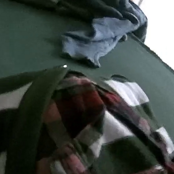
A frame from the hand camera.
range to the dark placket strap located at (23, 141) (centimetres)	15
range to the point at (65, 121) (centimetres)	17
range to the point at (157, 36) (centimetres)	114
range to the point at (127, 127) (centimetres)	20
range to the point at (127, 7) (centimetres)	55
